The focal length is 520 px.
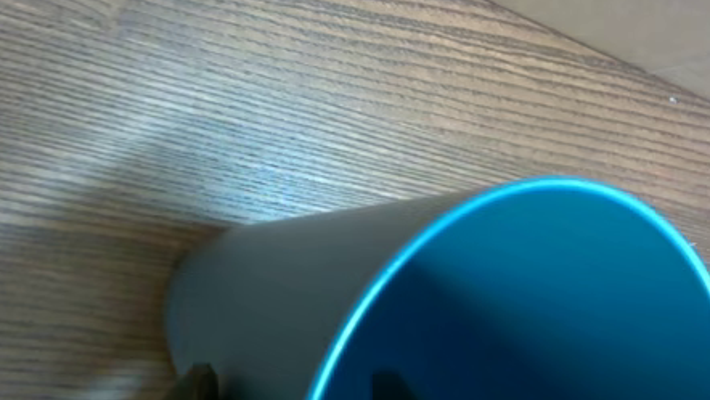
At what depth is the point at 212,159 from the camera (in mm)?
223

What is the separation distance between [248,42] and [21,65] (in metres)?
0.094

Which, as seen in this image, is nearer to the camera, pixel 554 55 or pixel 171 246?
pixel 171 246

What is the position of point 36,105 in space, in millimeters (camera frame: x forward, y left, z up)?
(190, 124, 37)

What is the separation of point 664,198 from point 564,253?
301 mm

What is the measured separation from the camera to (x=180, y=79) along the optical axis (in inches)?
8.57

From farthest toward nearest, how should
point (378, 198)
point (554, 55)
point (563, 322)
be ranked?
point (554, 55) > point (378, 198) > point (563, 322)

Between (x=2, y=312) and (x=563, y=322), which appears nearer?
(x=563, y=322)

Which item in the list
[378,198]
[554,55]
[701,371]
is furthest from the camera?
[554,55]

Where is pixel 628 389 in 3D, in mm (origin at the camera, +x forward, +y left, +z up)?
(119, -59, -41)

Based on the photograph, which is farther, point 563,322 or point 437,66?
point 437,66

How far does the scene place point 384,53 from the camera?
26.8 centimetres

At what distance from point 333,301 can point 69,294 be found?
16.3cm

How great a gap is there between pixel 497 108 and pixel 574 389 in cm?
20.1

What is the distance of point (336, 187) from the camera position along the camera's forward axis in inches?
9.93

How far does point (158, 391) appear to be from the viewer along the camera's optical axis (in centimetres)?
20.8

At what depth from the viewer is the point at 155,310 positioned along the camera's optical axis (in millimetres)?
209

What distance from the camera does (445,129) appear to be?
0.285 meters

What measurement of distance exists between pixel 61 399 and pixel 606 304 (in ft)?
0.626

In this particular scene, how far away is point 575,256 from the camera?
11.7cm

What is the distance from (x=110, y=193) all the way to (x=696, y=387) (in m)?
0.194

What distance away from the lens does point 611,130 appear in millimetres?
349

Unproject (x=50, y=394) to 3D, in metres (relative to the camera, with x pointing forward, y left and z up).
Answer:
(0.189, 0.118, -0.075)
